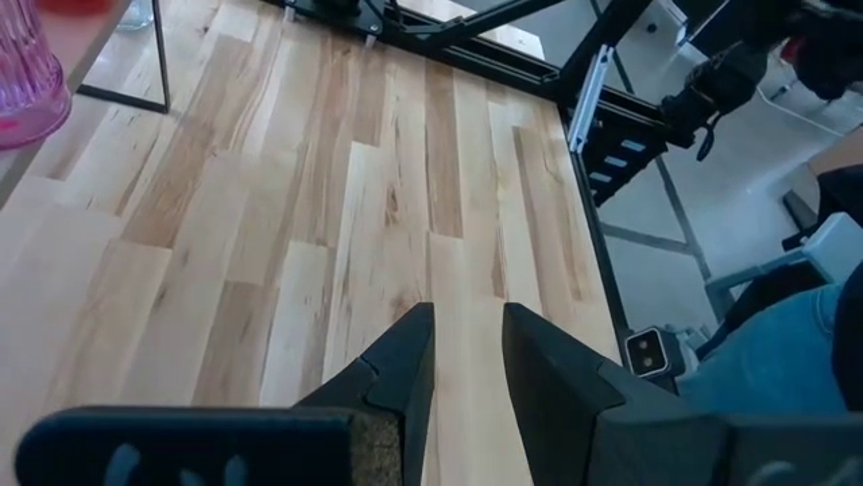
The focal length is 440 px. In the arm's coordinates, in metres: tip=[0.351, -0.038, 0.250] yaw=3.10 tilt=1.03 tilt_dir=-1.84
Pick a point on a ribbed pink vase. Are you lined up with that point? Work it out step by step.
Ribbed pink vase: pixel (34, 93)
Spot straight below the gripper: (318, 479)
Gap right in the picture ≈ -0.175 m
Gap up in the picture ≈ 0.125 m
Picture right, in the arm's axes = (cos(yaw), sin(yaw)) = (cos(3.10), sin(3.10)) = (-0.999, 0.042)
Picture up, in the arm's axes = (-sin(yaw), cos(yaw)) = (-0.042, -0.999)
Move = gap right × picture right + gap up × picture up = -0.175 × (-0.999, 0.042) + 0.125 × (-0.042, -0.999) = (0.170, -0.132) m
Goal = tip + move = (0.351, -0.038) + (0.170, -0.132) = (0.521, -0.170) m
Distance to move = √(0.170² + (-0.132)²) = 0.215 m
Lined up (within 0.02 m)? 0.215 ≥ 0.02, so no
